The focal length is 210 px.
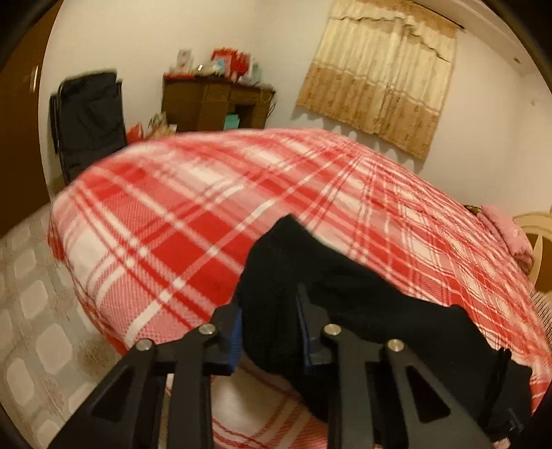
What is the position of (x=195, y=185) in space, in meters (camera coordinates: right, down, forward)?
(-0.082, -0.054, 0.220)

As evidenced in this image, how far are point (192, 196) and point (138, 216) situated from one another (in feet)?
0.20

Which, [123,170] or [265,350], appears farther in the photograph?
[123,170]

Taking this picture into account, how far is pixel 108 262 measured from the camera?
124mm

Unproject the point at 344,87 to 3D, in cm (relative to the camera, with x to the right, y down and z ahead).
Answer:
(78.4, -153.2, 171.6)

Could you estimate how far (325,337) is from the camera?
0.238 ft

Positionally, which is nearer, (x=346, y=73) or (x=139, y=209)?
(x=139, y=209)

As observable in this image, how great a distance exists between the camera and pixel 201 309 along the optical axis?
12.9 centimetres

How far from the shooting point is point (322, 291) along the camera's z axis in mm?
155

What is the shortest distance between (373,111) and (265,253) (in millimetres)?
2208

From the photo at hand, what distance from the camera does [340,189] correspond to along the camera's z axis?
0.38m

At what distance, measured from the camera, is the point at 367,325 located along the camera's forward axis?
0.14 m

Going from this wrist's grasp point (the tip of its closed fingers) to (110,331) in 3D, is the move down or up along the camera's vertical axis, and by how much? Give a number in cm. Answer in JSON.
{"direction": "down", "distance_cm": 3.7}

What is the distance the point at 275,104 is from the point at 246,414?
2685mm

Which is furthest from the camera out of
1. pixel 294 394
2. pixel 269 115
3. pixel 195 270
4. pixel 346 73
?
pixel 269 115

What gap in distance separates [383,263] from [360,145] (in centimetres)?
120.4

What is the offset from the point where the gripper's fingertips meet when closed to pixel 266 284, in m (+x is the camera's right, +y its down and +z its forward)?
(-0.002, -0.001, 0.012)

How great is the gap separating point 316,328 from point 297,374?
0.182ft

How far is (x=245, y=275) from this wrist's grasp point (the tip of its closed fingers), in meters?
0.02

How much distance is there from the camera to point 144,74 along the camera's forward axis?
116.4 cm

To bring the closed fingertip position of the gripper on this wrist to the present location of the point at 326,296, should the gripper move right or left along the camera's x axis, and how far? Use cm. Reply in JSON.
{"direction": "right", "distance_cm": 4.4}

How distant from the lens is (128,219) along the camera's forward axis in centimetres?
15.8

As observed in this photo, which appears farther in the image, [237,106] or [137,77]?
[237,106]

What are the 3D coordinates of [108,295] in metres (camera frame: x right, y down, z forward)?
(-0.112, 0.042, 0.111)

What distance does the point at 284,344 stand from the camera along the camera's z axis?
114 mm

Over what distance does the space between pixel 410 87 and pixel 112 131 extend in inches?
104.53

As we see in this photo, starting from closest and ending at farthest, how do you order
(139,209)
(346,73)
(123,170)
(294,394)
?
1. (294,394)
2. (139,209)
3. (123,170)
4. (346,73)
